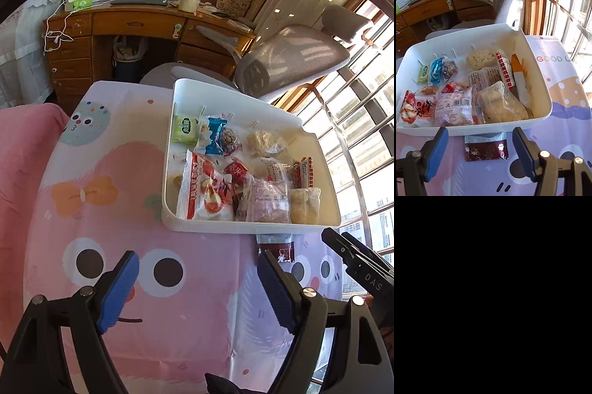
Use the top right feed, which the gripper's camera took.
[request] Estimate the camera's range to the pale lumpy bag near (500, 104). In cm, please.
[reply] 18.9 cm
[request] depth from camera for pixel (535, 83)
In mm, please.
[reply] 215 mm
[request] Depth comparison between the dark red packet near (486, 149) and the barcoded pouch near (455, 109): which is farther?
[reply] the dark red packet
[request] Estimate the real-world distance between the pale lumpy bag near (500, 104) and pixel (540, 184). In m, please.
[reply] 0.143 m
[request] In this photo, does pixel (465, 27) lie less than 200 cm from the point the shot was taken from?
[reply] yes
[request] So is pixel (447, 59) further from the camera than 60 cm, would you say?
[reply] no
